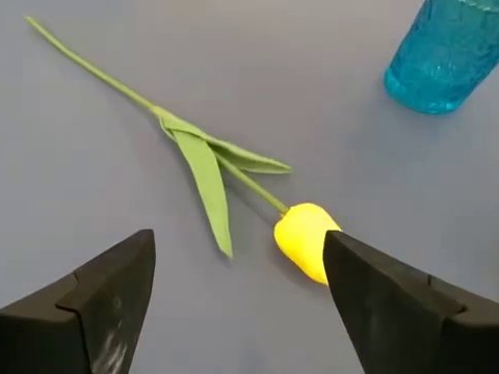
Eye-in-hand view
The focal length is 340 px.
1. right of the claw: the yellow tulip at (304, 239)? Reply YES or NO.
YES
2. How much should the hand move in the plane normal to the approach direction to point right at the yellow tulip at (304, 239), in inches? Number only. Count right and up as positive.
[1.5, -1.3]
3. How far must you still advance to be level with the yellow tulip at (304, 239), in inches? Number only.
2.6
